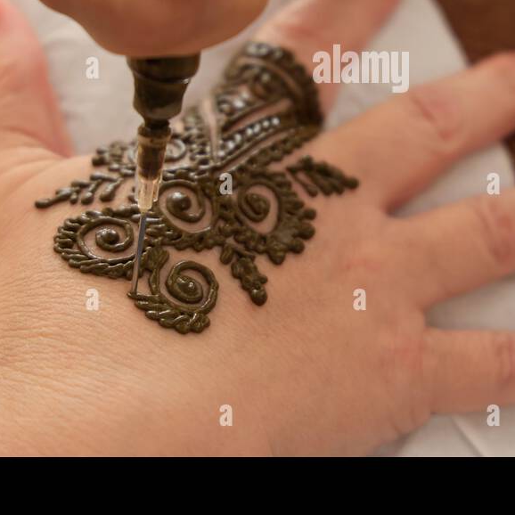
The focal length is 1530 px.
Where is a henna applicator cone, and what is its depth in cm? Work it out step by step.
Position in the image: (156, 128)
Edge pixels: (133, 293), (165, 59)
Size in pixels = sqrt((165 - 133)^2 + (293 - 59)^2) = 236 px
Real size: about 5.5 cm
Distance = focal length * real size / size in pixels = 1530 * 5.5 / 236 = 35.7 cm
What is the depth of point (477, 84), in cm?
48.1
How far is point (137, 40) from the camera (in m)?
0.335
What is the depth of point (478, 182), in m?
0.478
